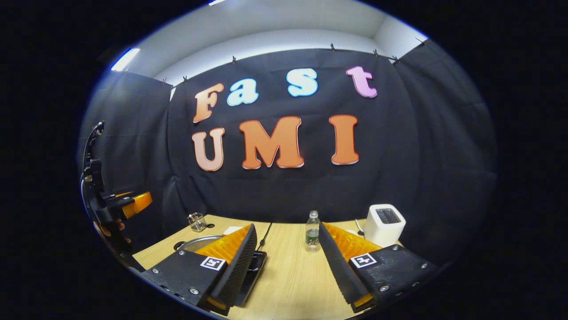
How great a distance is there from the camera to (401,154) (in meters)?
0.510

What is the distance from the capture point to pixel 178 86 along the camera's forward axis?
2.170 ft

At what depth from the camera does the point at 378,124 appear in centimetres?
52.2

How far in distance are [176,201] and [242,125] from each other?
2.424 ft

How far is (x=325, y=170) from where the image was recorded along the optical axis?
60.5 cm

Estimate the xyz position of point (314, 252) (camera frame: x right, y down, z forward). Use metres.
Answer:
(0.109, 0.286, 0.401)

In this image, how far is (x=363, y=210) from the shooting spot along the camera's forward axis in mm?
593

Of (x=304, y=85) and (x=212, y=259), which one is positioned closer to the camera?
(x=212, y=259)

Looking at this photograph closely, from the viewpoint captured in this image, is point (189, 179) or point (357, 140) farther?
point (189, 179)

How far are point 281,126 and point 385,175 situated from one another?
0.537 metres

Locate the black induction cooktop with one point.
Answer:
[255,264]

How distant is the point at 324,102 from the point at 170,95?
3.412 ft

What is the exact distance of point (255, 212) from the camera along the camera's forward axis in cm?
71.4

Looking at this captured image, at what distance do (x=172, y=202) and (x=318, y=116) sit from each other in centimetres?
106.1

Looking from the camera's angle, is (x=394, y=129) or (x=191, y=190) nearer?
(x=394, y=129)

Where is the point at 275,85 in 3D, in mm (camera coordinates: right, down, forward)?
(-24, -469, 567)

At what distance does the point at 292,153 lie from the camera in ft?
2.017

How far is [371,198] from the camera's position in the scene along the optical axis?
0.577m
